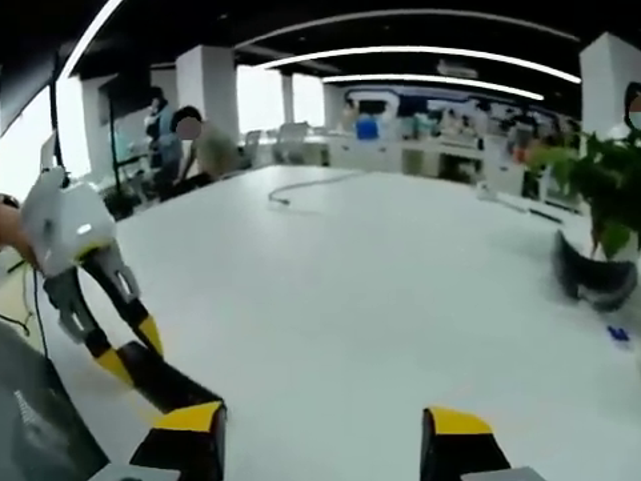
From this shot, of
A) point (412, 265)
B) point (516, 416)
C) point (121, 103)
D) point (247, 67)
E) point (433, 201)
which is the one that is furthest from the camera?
point (247, 67)

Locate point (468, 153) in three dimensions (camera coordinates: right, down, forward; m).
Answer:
(1.424, -0.878, 2.390)

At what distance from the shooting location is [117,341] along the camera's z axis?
26.5cm

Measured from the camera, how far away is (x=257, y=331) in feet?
0.958

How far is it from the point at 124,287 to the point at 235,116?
4311 mm

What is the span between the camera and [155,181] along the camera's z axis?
6.734ft

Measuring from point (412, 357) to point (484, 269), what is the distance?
239 mm

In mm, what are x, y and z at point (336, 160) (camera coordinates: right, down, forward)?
(165, -838, 2863)

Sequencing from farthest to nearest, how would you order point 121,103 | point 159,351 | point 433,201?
point 121,103 → point 433,201 → point 159,351

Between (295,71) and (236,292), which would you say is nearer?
(236,292)

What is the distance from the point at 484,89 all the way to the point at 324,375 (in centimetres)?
591.5

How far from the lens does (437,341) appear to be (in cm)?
26.6

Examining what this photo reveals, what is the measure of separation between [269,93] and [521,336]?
5519 millimetres

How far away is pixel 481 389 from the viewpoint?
0.660 feet

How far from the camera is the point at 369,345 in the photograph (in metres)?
0.267

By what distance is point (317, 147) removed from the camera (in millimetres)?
3034

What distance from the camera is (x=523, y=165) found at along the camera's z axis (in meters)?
2.027

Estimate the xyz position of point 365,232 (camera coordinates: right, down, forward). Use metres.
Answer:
(0.086, -0.016, 0.535)

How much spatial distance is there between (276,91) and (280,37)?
132.8 cm

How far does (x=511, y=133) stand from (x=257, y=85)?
417.5cm

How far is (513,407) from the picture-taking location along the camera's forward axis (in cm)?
17.6

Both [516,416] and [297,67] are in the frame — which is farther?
[297,67]

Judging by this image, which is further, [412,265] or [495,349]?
[412,265]
